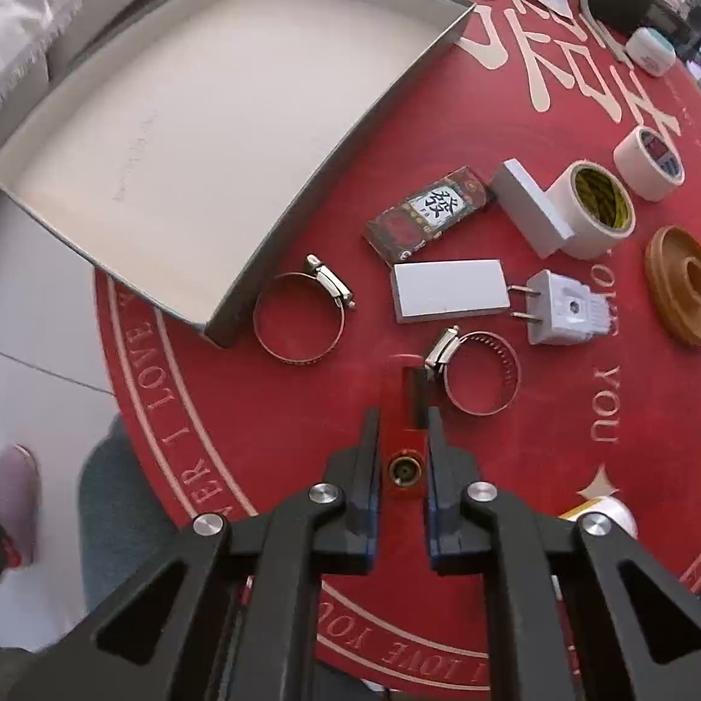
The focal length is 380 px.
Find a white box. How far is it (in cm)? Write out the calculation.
Location: (427, 290)
Edges: (448, 261), (452, 318)
Size in pixels = √((452 − 448)² + (318 − 261)²) = 57 px
Physical size ≈ 2.5 cm
Distance from the camera = focal length × physical size ÷ size in pixels = 380 × 2.5 ÷ 57 = 16.7 cm
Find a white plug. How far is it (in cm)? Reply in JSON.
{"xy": [563, 312], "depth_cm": 15.8}
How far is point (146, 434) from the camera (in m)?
0.125
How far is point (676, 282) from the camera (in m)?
0.198
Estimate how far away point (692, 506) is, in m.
0.168
